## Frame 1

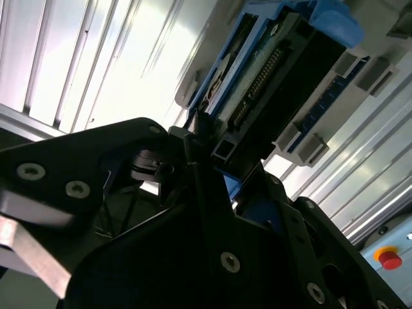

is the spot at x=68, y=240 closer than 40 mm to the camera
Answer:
No
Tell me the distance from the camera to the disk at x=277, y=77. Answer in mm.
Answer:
Approximately 100 mm.
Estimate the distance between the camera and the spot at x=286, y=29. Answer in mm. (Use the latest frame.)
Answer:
Depth: 96 mm.
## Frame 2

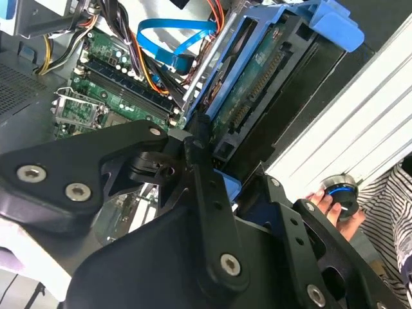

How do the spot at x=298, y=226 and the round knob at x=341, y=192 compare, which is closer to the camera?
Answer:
The nearer one is the spot at x=298, y=226.
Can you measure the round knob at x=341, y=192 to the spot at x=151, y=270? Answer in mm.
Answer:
Roughly 460 mm.
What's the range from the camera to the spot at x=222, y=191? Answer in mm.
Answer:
Somewhere near 89 mm.
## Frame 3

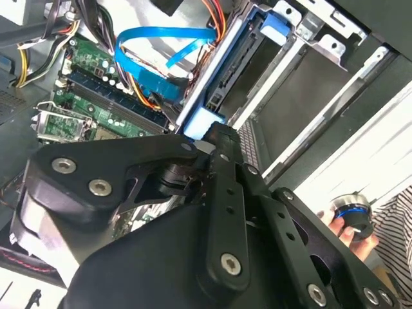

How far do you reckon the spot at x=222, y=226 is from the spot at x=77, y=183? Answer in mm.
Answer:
Roughly 42 mm in a straight line.
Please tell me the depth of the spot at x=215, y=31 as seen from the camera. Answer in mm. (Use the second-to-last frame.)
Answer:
It's roughly 265 mm from the lens.
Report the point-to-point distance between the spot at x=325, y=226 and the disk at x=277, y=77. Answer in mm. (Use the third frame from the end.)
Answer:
Approximately 65 mm.
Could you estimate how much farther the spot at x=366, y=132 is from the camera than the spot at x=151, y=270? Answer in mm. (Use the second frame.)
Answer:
The spot at x=366, y=132 is farther by 355 mm.
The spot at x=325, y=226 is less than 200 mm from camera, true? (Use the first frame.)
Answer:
Yes
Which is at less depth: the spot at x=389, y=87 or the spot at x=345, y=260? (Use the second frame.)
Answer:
Should be the spot at x=345, y=260.
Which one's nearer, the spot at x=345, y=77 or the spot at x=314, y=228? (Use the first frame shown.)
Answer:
The spot at x=314, y=228, I think.
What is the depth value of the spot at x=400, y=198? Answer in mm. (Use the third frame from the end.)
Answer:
Looks like 401 mm.
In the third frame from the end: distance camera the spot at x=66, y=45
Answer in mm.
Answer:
295 mm, roughly.
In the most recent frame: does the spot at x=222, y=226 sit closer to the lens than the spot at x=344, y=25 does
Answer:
Yes
